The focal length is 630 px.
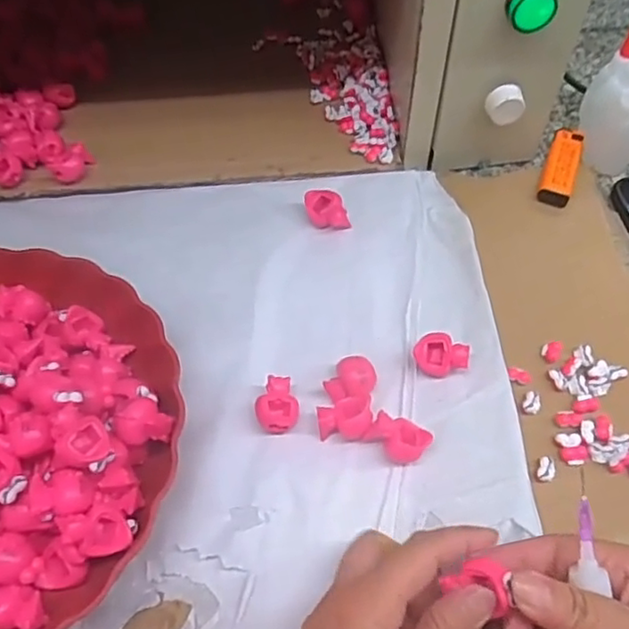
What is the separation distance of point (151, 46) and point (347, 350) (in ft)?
1.144

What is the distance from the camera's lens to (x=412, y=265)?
0.431m

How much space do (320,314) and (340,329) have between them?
0.017 metres

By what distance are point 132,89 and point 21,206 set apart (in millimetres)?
138

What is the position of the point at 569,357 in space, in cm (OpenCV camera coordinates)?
(16.2, 2.7, 39.7)

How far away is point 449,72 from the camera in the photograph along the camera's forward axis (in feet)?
1.406

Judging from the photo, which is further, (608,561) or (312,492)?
(312,492)

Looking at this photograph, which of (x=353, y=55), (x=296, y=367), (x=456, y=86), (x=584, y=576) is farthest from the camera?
(x=353, y=55)

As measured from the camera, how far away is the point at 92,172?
18.97 inches

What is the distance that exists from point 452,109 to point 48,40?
36.4cm

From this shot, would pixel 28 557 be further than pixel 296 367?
No

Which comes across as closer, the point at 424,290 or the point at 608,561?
the point at 608,561

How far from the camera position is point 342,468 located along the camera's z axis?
1.182ft

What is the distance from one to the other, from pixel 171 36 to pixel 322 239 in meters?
0.269

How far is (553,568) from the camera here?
290 millimetres

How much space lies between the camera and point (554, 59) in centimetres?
42.1

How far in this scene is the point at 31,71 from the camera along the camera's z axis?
533 millimetres

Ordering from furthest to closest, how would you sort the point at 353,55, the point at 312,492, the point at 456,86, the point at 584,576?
the point at 353,55, the point at 456,86, the point at 312,492, the point at 584,576

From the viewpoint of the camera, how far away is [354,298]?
1.385 feet

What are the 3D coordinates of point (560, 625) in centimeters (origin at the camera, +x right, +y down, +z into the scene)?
(10.0, 12.6, 25.4)

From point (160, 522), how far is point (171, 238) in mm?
199

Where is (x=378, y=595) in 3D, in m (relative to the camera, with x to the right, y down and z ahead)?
(0.027, 0.118, 0.263)

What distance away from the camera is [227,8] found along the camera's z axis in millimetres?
594
